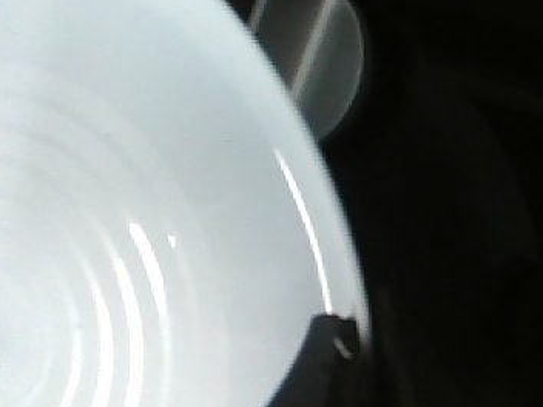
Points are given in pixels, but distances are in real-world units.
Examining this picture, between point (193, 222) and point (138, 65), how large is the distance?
1.21 inches

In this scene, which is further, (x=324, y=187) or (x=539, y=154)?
(x=539, y=154)

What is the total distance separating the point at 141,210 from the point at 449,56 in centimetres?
7.4

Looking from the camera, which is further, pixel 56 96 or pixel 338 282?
pixel 56 96

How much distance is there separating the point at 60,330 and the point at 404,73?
0.295 feet

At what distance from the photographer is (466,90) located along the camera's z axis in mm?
161

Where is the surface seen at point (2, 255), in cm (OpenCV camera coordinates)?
(-5.4, 1.0, 16.1)

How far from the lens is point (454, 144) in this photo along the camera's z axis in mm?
162

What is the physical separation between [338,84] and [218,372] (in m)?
0.063

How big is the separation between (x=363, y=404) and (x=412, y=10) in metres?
0.103

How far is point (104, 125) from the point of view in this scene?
5.88 inches

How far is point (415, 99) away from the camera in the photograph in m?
0.167

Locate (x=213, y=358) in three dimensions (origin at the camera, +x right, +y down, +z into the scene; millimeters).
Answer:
(-10, 28, 143)

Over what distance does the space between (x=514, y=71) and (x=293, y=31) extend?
0.156ft

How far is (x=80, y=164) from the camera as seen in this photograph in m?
0.152

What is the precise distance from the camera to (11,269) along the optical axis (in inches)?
6.32

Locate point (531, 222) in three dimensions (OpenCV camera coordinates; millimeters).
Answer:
(54, 4, 153)

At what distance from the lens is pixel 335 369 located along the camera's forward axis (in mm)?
97

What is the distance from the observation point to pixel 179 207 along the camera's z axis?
0.143 meters

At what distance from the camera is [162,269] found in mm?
146

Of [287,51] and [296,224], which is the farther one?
[287,51]
